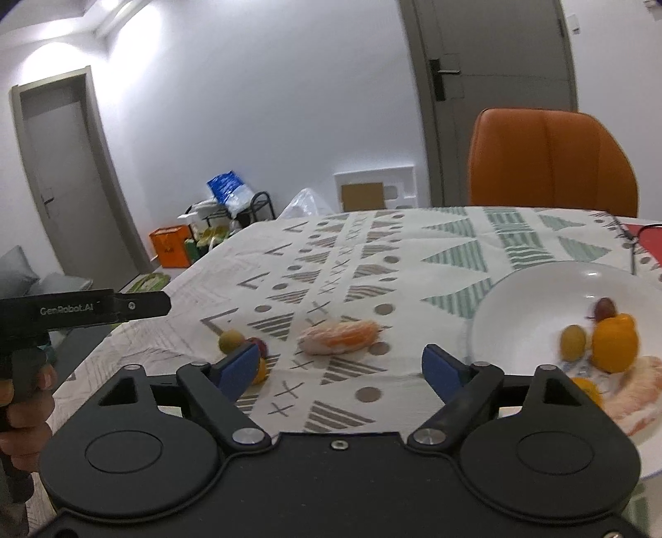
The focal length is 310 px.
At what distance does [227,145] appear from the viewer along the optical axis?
1.808 metres

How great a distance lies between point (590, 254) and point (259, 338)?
384mm

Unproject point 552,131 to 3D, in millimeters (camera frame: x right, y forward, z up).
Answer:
(515, 558, 343)

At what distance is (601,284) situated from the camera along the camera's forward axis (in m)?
0.201

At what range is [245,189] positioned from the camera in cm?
185.2

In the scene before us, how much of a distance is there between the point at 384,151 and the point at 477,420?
5.470ft

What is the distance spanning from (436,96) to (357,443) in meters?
1.641

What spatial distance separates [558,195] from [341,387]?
0.703 meters

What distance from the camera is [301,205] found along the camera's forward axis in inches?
64.77

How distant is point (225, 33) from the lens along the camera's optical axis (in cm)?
138.0

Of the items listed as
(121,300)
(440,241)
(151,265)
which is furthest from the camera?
(151,265)

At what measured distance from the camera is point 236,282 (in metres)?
0.392

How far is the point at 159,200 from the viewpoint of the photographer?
2.219 meters

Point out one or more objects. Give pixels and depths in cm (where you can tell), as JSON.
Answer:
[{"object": "dark grape", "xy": [605, 307]}, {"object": "white plate", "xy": [538, 298], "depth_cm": 21.9}, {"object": "green fruit", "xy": [573, 342], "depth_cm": 17.0}]

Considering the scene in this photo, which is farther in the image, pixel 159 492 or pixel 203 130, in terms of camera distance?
pixel 203 130

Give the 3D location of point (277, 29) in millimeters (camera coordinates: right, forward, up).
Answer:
(-355, 1319, 1381)

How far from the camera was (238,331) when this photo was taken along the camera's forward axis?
0.292 metres

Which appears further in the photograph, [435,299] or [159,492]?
[435,299]
